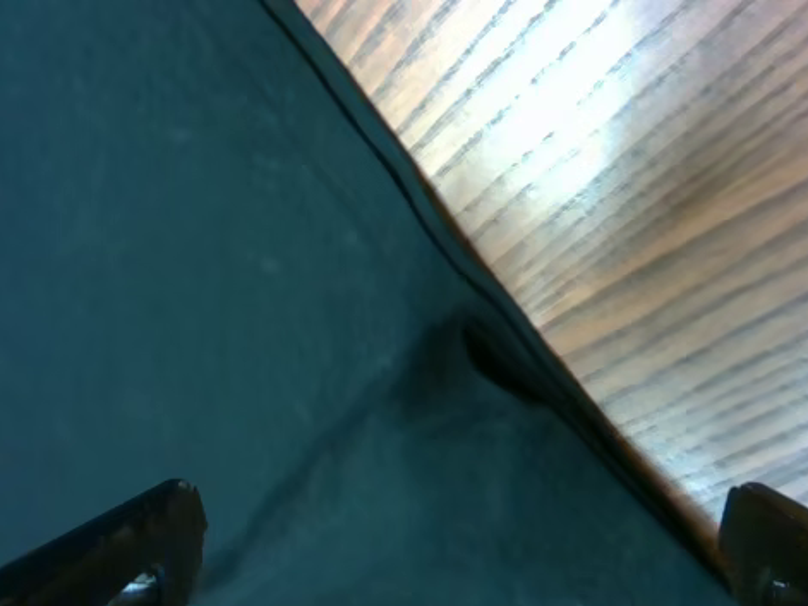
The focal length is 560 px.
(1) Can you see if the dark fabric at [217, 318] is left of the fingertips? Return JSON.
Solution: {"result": true}
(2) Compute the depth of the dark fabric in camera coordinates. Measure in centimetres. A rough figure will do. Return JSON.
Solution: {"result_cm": 19}
